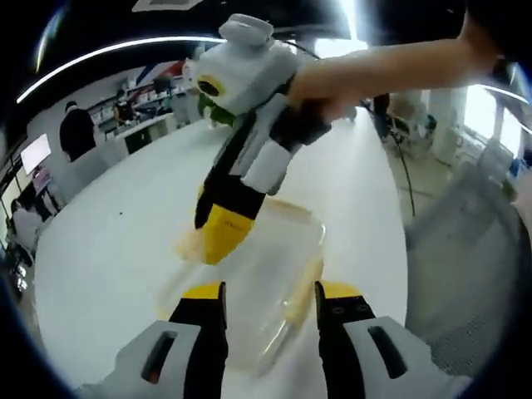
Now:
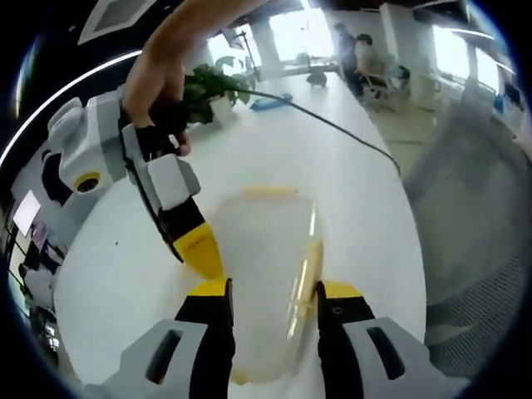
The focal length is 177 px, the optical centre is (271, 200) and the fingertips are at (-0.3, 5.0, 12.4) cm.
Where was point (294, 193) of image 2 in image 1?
[308, 214]
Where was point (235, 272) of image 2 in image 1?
[233, 274]
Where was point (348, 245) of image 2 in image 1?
[345, 270]
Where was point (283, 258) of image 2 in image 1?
[285, 268]
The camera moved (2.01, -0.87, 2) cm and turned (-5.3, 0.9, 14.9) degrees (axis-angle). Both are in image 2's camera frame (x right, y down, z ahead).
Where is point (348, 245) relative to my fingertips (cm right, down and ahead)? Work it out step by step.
Same point in image 1: (345, 270)
Lens distortion: too large to triangulate
Depth: about 19.2 cm
Right of the camera: about 9.3 cm
Down from the camera: about 5.4 cm
Offset = (right, down, depth) - fingertips = (9.3, 5.4, 19.2) - (-0.3, 5.0, 12.4) = (9.6, 0.4, 6.8) cm
Between the fingers? no
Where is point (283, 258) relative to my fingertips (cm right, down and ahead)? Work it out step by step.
Same point in image 1: (285, 268)
Lens distortion: too large to triangulate
Depth: about 20.4 cm
Right of the camera: about 1.5 cm
Down from the camera: about 6.9 cm
Offset = (right, down, depth) - fingertips = (1.5, 6.9, 20.4) - (-0.3, 5.0, 12.4) = (1.8, 1.9, 8.0) cm
Between the fingers? no
